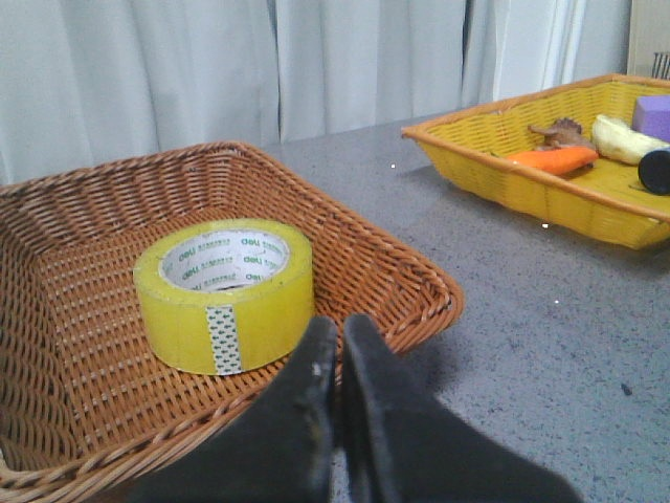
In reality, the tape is 10.2 cm wide.
